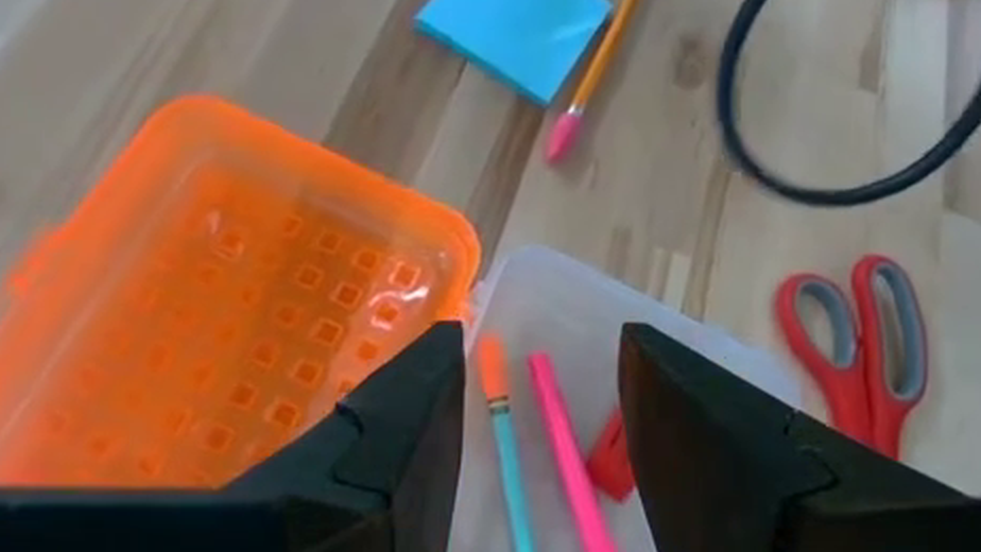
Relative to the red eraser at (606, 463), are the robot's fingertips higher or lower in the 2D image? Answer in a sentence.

In the 2D image, the robot's fingertips appear higher than the red eraser at (606, 463).

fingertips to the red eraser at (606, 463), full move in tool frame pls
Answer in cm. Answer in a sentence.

In the end effector's own frame, reaching the red eraser at (606, 463) takes a move of 3.5 centimeters to the right, 12.0 centimeters down and 12.7 centimeters forward.

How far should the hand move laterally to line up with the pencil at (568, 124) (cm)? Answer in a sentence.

Taken left-right from the claw, the pencil at (568, 124) is located 2.6 centimeters to the right.

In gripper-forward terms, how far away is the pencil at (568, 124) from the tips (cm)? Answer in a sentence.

Measured along the approach axis, the fingertips are short of the pencil at (568, 124) by 23.2 centimeters.

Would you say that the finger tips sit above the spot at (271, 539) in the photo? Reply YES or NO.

YES.

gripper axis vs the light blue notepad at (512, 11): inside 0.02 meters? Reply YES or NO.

NO

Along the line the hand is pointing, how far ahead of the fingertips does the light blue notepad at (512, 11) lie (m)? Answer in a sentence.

Moving straight along its axis, the tool tip reaches the level of the light blue notepad at (512, 11) after 0.271 meters.

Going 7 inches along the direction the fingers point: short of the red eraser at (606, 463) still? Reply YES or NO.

NO

